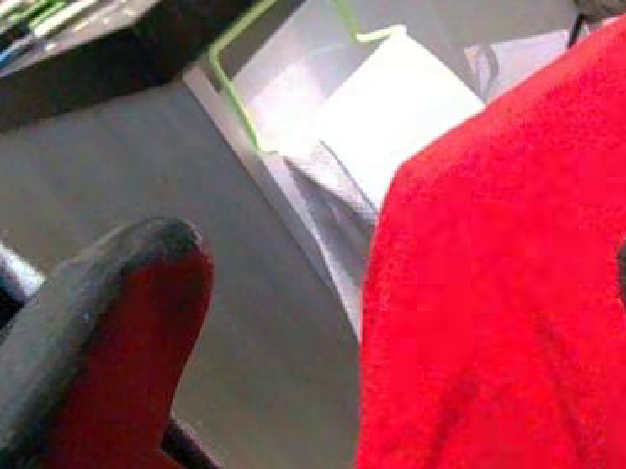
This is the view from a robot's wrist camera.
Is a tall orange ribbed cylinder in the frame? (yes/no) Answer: No.
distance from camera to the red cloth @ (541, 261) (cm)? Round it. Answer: Approximately 20 centimetres.
